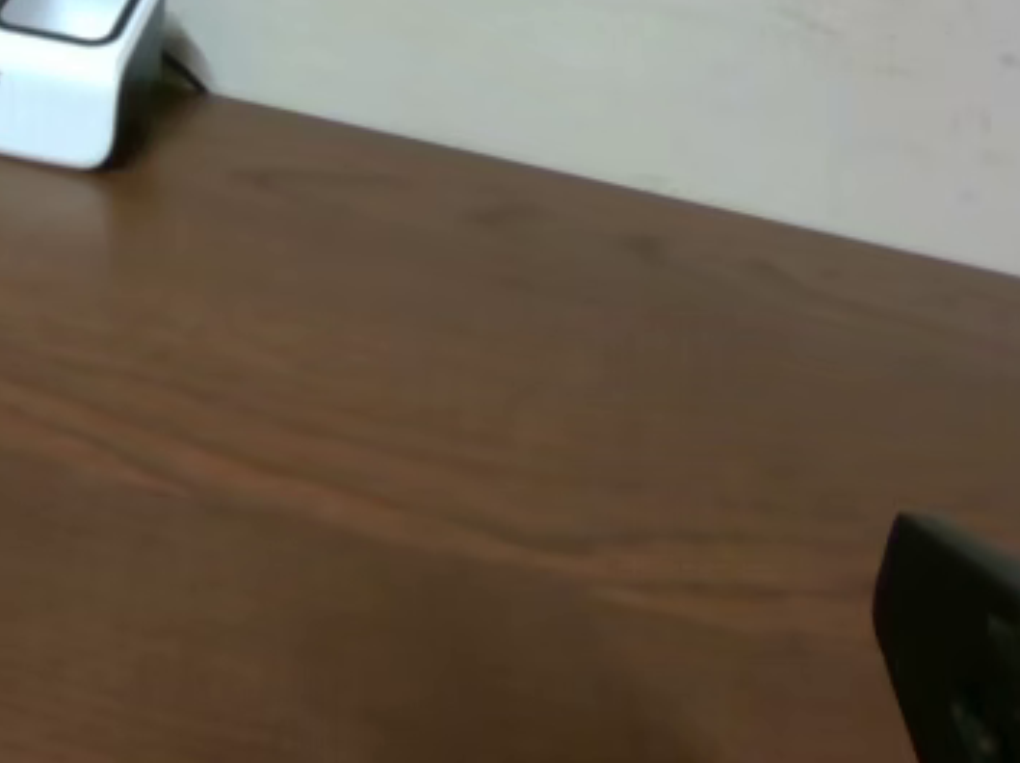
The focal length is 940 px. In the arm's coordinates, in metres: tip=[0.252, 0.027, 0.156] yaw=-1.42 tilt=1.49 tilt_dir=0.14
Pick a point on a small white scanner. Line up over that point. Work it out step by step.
Small white scanner: at (59, 44)
Spot straight below the gripper: below the image
Offset right in the image ~ -0.159 m
Offset up in the image ~ 0.412 m
Image right, in the arm's axes = (cos(yaw), sin(yaw)) = (cos(-1.42), sin(-1.42)) = (0.150, -0.989)
Image up, in the arm's axes = (-sin(yaw), cos(yaw)) = (0.989, 0.150)
Move = offset right * image right + offset up * image up = -0.159 * (0.150, -0.989) + 0.412 * (0.989, 0.150) = (0.384, 0.219) m
Goal = tip + move = (0.252, 0.027) + (0.384, 0.219) = (0.636, 0.246) m
Length of the move = sqrt(0.384**2 + 0.219**2) = 0.442 m
Lined up before moving (within 0.02 m)? 0.442 >= 0.02, so no
